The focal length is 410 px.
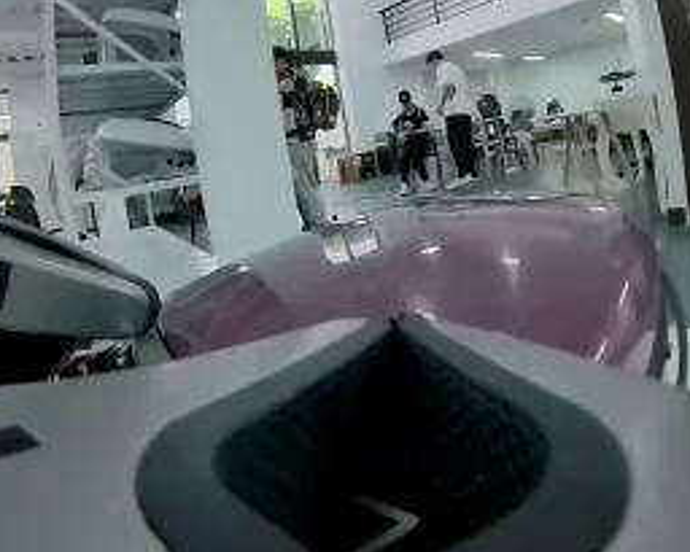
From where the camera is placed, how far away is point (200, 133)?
1296mm

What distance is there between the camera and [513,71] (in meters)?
6.679

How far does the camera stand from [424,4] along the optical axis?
6260 millimetres

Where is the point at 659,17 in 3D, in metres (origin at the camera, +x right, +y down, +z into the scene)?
(1.621, -1.201, 1.408)

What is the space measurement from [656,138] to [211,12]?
2.375 metres

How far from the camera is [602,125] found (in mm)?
1955

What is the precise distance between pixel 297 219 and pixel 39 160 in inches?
198.49

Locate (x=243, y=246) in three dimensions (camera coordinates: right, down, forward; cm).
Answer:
(-33.5, -8.9, 137.8)

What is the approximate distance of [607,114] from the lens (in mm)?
1864

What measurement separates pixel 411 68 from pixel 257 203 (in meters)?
7.103

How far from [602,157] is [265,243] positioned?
1.993 m

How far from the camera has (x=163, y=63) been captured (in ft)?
4.145

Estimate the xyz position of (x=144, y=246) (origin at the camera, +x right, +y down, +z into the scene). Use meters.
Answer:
(-1.262, -0.129, 2.541)

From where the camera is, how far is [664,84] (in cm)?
156.2

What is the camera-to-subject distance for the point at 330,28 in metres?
6.847

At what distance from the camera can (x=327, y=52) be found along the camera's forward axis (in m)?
6.971
